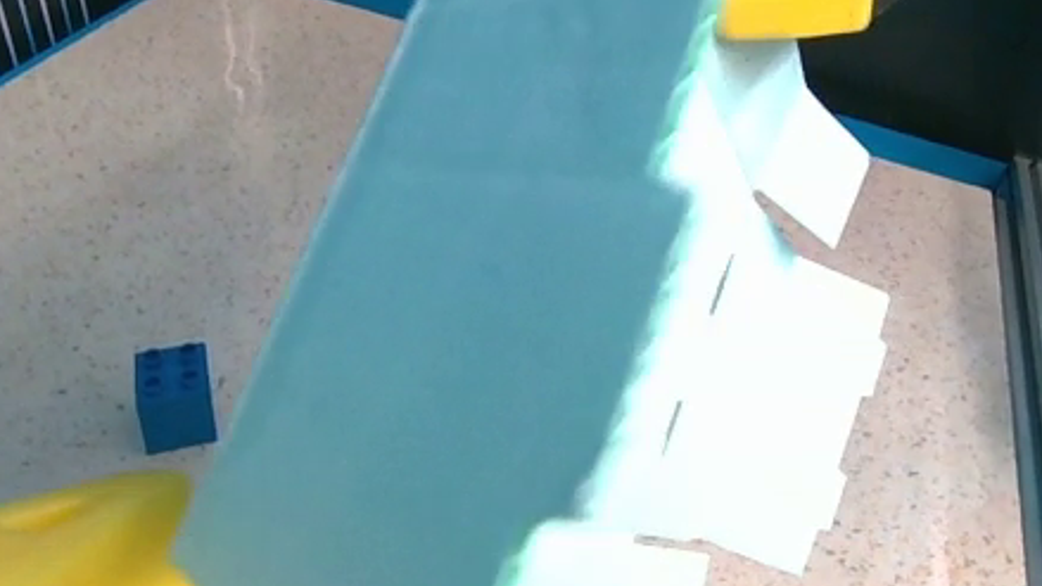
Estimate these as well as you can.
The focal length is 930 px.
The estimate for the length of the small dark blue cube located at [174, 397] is 4.9 cm.
